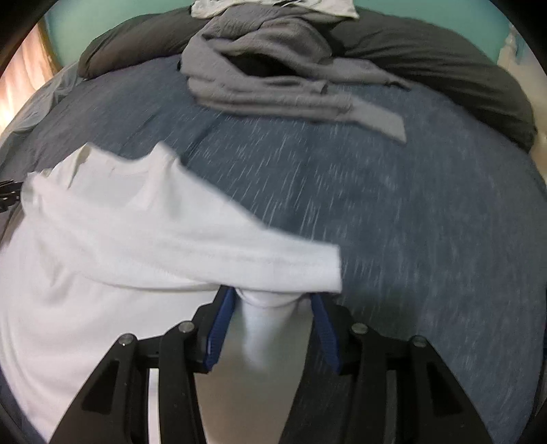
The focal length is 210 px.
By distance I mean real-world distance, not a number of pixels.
How far is it from the spot at (284, 243) over to the spot at (410, 304)? Roughly is fine. -> 97 mm
What's the depth to the spot at (354, 134)? Roughly is fine. -> 198 mm
Estimate the camera's range to the spot at (292, 321). Roughly is fine. -> 108 mm
